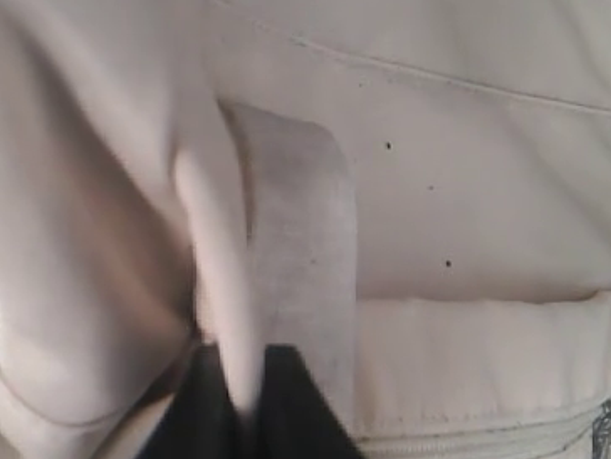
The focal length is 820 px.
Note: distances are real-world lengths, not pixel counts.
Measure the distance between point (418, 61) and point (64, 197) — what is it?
0.11m

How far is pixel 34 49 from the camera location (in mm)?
124

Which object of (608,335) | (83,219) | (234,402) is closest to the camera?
(234,402)

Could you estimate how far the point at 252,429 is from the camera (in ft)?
0.33

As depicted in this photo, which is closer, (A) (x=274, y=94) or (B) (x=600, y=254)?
(A) (x=274, y=94)

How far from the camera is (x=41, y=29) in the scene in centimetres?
12.3

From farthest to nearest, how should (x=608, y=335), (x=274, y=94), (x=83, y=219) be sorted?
(x=608, y=335) → (x=274, y=94) → (x=83, y=219)

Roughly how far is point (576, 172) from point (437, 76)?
0.06 metres

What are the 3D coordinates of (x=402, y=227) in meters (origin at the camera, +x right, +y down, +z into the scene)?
(0.026, -0.001, 0.223)

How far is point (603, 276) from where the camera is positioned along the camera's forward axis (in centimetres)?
26.4

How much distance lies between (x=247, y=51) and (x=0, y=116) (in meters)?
0.07

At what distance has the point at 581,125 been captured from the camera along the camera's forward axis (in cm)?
25.2

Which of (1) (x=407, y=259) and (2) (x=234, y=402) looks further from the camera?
(1) (x=407, y=259)

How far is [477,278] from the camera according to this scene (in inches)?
9.50

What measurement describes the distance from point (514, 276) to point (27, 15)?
16.8 centimetres

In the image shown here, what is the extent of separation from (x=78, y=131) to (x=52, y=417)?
1.98 inches

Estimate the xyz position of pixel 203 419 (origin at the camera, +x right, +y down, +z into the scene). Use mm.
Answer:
(-11, 21, 93)

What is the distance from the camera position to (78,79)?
0.421ft

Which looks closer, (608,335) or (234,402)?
(234,402)

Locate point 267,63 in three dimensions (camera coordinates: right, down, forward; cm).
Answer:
(-0.8, -3.7, 18.2)

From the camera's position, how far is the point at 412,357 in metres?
0.22

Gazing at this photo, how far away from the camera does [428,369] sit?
0.744 feet

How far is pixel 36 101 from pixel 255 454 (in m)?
0.07
